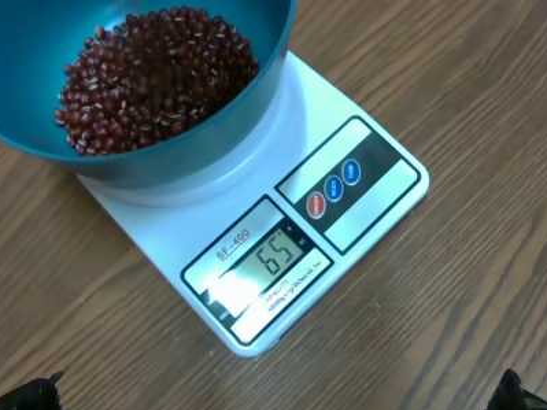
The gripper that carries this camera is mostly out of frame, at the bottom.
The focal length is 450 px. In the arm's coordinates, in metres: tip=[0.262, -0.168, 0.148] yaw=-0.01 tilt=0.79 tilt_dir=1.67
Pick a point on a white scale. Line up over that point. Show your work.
White scale: at (254, 244)
Going straight down, the gripper lands at: (308, 401)
Error right in the image ≈ -0.028 m
Error up in the image ≈ 0.083 m
Image right, in the arm's axes = (cos(yaw), sin(yaw)) = (cos(-0.01), sin(-0.01)) = (1.000, -0.010)
Image up, in the arm's axes = (-sin(yaw), cos(yaw)) = (0.010, 1.000)
Move = error right × image right + error up × image up = -0.028 × (1.000, -0.010) + 0.083 × (0.010, 1.000) = (-0.027, 0.083) m
Target = tip + move = (0.262, -0.168) + (-0.027, 0.083) = (0.235, -0.085) m
Distance to move = √((-0.027)² + 0.083²) = 0.087 m
Lined up before the move (within 0.02 m)? 0.087 ≥ 0.02, so no
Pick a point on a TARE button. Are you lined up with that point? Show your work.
TARE button: at (332, 183)
Going straight down, the gripper lands at: (308, 401)
Error right in the image ≈ 0.017 m
Error up in the image ≈ 0.119 m
Image right, in the arm's axes = (cos(yaw), sin(yaw)) = (cos(-0.01), sin(-0.01)) = (1.000, -0.010)
Image up, in the arm's axes = (-sin(yaw), cos(yaw)) = (0.010, 1.000)
Move = error right × image right + error up × image up = 0.017 × (1.000, -0.010) + 0.119 × (0.010, 1.000) = (0.018, 0.119) m
Target = tip + move = (0.262, -0.168) + (0.018, 0.119) = (0.280, -0.049) m
Distance to move = √(0.018² + 0.119²) = 0.120 m
Lined up (within 0.02 m)? 0.120 ≥ 0.02, so no
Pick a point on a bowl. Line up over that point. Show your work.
Bowl: at (13, 41)
Going straight down, the gripper lands at: (308, 401)
Error right in the image ≈ -0.154 m
Error up in the image ≈ 0.181 m
Image right, in the arm's axes = (cos(yaw), sin(yaw)) = (cos(-0.01), sin(-0.01)) = (1.000, -0.010)
Image up, in the arm's axes = (-sin(yaw), cos(yaw)) = (0.010, 1.000)
Move = error right × image right + error up × image up = -0.154 × (1.000, -0.010) + 0.181 × (0.010, 1.000) = (-0.152, 0.183) m
Target = tip + move = (0.262, -0.168) + (-0.152, 0.183) = (0.110, 0.015) m
Distance to move = √((-0.152)² + 0.183²) = 0.238 m
Lined up before the move (within 0.02 m)? 0.238 ≥ 0.02, so no
